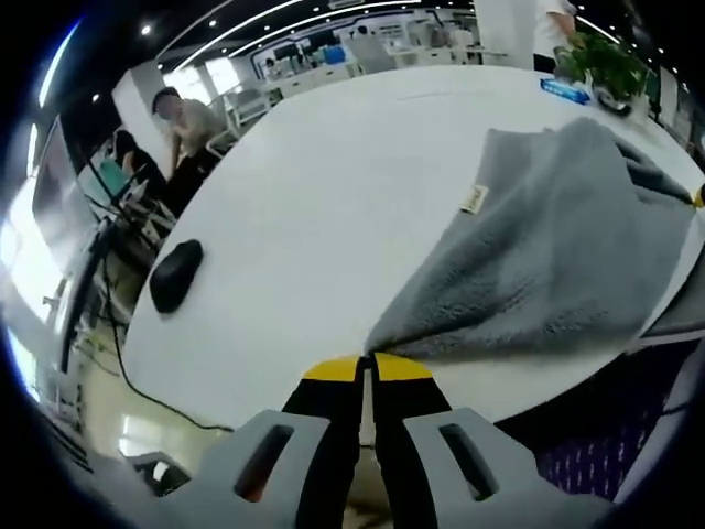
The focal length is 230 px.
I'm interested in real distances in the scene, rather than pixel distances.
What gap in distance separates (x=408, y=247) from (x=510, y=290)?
0.08m

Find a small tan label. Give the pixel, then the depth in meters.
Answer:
(475,197), 0.186 meters

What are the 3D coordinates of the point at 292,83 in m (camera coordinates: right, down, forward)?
(-0.768, -1.946, 2.004)

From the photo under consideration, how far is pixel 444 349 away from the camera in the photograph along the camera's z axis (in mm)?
119

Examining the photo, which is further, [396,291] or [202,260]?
[202,260]

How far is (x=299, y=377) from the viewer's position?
0.434ft

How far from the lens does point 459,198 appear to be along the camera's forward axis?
0.19 m

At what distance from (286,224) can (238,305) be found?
0.10 metres

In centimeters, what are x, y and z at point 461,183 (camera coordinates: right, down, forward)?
(9.7, -7.2, 20.5)

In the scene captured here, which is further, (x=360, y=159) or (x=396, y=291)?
(x=360, y=159)

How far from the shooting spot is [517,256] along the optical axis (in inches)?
5.24

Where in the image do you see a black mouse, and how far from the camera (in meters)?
[176, 274], 0.202 meters

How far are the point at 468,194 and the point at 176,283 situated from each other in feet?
1.04

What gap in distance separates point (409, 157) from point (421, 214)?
4.03 inches

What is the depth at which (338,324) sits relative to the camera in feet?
0.49

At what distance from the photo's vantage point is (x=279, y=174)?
312 millimetres

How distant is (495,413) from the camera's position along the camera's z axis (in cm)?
9.0

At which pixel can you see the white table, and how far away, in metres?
(331, 209), 0.225 metres

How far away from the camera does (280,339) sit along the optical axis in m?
0.15

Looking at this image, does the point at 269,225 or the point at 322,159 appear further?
the point at 322,159

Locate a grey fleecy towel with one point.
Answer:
[562,254]
